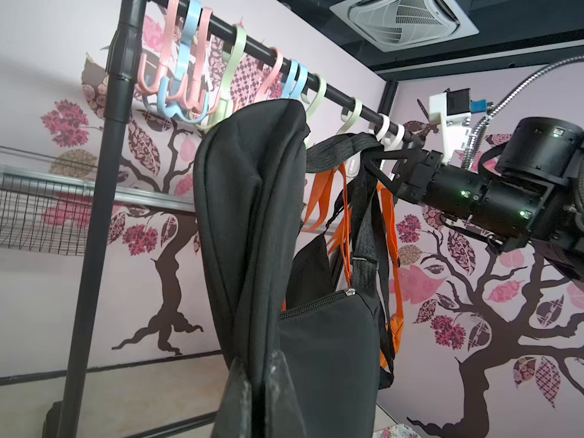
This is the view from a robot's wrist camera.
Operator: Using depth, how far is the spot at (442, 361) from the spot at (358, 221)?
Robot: 0.577m
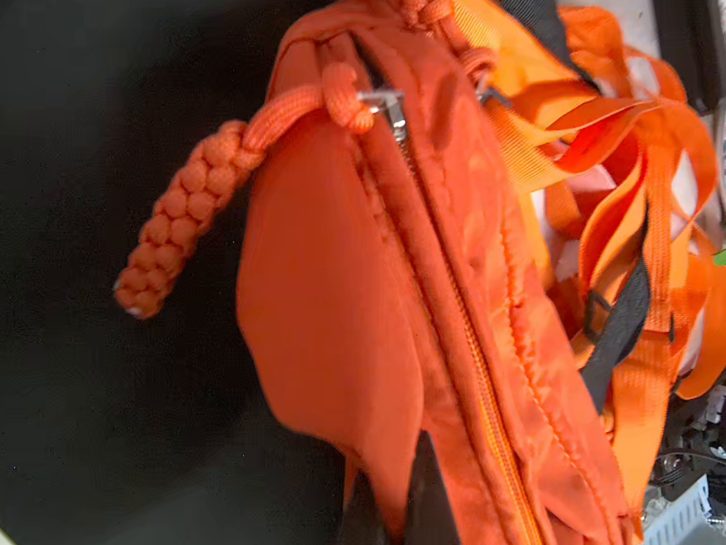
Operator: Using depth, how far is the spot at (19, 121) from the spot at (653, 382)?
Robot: 0.350m
